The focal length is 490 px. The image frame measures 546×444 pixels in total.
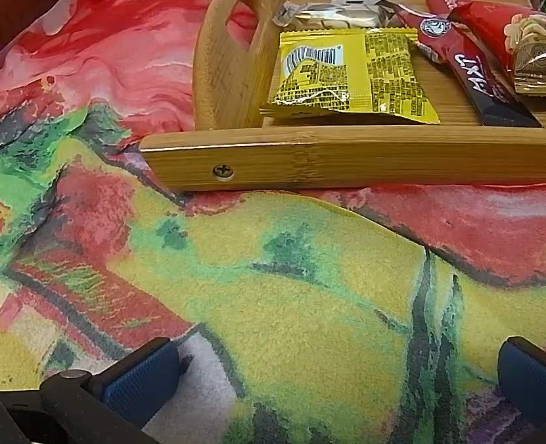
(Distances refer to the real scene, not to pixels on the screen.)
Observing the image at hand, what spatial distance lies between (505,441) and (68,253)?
0.175 m

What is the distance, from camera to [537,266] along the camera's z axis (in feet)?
0.524

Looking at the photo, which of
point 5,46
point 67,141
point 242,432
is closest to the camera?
point 242,432

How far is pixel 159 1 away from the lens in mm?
418

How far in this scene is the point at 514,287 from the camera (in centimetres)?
15.6

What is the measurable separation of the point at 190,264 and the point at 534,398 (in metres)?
0.125

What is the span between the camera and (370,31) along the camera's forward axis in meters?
0.244

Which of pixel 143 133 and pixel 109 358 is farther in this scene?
pixel 143 133

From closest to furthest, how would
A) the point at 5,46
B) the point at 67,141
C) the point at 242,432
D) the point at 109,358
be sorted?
1. the point at 242,432
2. the point at 109,358
3. the point at 67,141
4. the point at 5,46

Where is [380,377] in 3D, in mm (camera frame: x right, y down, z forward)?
(32, 47, 142)

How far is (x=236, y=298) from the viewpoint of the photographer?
6.57 inches

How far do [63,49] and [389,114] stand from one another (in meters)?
0.329

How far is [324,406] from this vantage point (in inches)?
5.45

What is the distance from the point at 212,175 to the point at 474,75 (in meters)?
0.126

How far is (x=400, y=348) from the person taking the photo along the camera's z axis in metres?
0.147

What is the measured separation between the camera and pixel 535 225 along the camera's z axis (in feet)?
0.553

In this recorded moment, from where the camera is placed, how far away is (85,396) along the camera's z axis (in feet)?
0.286

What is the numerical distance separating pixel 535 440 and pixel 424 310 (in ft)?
0.300

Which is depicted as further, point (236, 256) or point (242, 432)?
point (236, 256)

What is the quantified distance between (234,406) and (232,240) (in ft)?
0.212

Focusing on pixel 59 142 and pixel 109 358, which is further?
pixel 59 142

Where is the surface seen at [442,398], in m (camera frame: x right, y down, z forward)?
(0.050, 0.054, 0.135)

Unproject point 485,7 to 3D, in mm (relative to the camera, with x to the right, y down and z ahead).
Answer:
(112, -118, 231)
